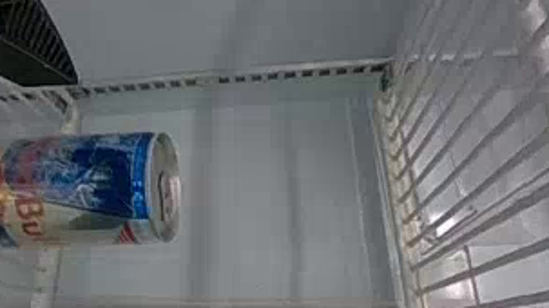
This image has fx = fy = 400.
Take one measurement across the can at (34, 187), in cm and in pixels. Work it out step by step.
Real size ≈ 4.8 cm
Endpoints: (33, 139), (36, 244)
Size in the image = sqrt((36 - 33)^2 + (244 - 139)^2) = 105 px
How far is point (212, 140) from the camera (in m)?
0.36
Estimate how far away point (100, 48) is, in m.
0.31
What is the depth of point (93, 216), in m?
0.17
